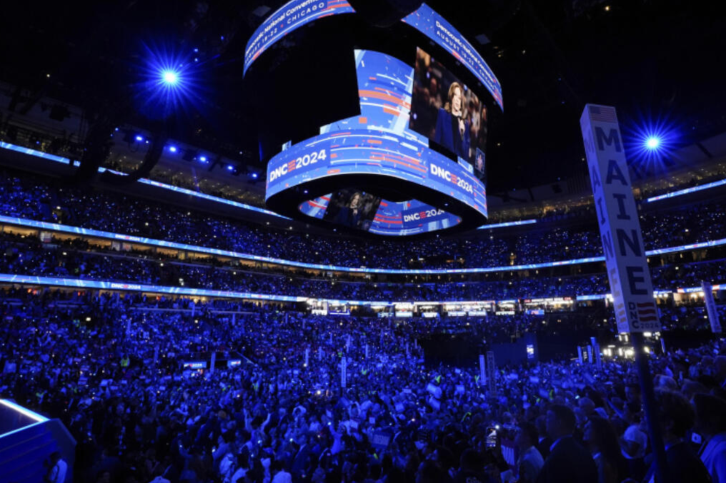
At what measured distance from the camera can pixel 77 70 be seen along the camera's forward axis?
15.6 m

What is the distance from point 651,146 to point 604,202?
24036 millimetres

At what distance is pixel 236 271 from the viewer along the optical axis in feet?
139

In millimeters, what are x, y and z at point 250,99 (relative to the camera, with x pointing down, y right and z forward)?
(-6191, -4867, 16730)

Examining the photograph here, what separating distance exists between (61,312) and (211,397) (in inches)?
666

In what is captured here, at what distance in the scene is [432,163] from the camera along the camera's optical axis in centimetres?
1163

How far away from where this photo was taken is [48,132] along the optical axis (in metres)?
29.4

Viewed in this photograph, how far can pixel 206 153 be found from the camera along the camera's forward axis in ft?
82.0

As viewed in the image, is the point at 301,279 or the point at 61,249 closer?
the point at 61,249

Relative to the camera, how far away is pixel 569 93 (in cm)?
1074

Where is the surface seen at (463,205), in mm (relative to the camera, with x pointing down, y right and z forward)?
(-1197, 3344, 12670)

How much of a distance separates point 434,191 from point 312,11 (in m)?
5.94

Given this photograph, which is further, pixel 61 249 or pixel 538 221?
pixel 538 221

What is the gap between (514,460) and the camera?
7.03 metres

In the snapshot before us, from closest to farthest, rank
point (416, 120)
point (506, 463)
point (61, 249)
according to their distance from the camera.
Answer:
point (506, 463)
point (416, 120)
point (61, 249)

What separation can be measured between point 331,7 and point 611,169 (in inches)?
365

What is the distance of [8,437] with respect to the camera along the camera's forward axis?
27.3 ft

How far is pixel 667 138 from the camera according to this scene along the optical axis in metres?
20.8

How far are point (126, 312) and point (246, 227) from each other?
60.3 ft

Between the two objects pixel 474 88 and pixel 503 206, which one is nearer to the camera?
pixel 474 88

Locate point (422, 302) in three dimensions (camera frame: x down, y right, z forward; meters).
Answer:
(7.89, 7.87, 50.61)

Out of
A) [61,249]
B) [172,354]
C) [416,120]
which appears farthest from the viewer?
[61,249]

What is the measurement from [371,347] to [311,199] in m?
23.6
